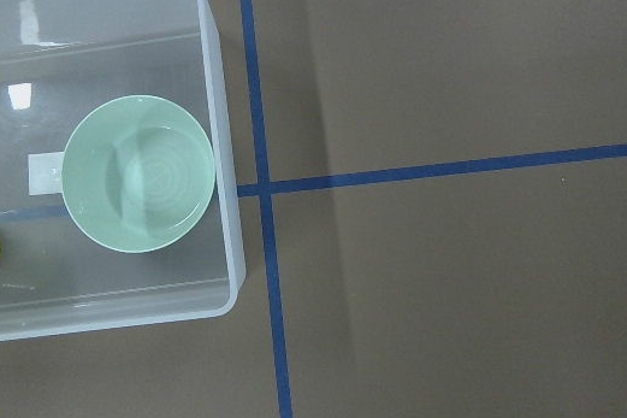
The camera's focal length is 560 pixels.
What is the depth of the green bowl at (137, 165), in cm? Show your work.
Actual span ~ 12.3 cm
Edge pixels: (138, 95), (138, 252)
Apparent span = 252 - 95 = 157 px
Depth = focal length * actual span / apparent span = 560 * 12.3 / 157 = 43.9 cm
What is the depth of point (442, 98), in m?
0.464
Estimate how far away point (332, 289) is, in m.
0.455
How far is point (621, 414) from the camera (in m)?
0.434
